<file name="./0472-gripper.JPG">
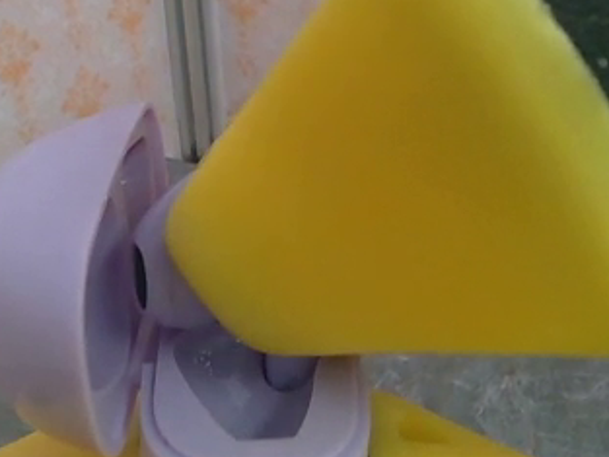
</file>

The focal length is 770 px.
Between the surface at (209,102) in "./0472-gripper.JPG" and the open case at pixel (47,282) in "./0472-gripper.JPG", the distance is 731 mm.
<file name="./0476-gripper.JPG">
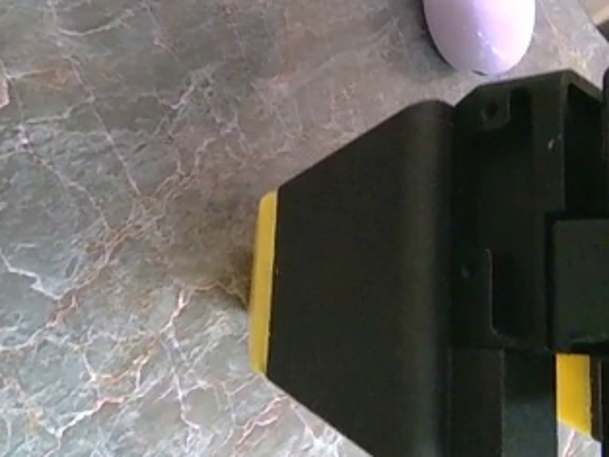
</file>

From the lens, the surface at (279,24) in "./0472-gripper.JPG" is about 707 mm away.
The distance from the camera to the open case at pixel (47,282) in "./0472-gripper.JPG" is 59 mm.
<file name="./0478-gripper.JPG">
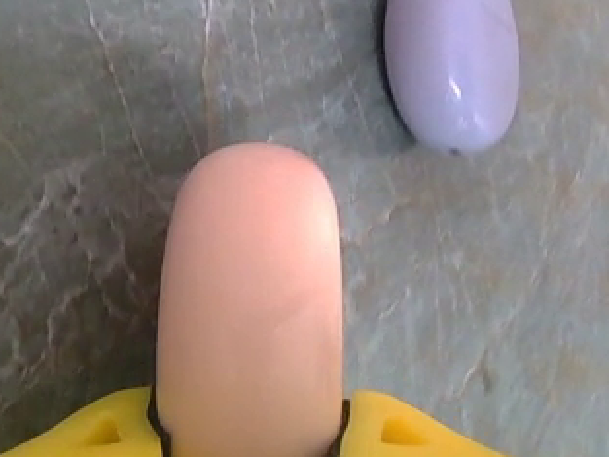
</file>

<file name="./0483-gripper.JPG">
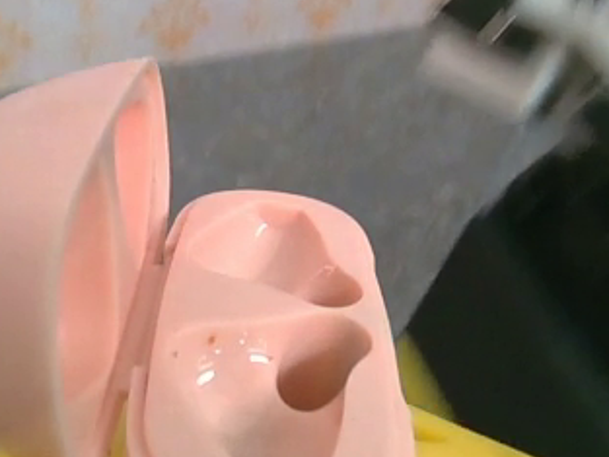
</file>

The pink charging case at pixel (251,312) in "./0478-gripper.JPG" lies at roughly 77 mm from the camera.
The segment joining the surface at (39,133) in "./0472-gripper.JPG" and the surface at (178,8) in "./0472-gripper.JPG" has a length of 190 mm.
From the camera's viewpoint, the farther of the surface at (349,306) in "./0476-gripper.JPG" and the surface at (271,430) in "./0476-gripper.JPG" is the surface at (271,430) in "./0476-gripper.JPG".
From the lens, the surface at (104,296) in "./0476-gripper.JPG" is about 150 mm away.
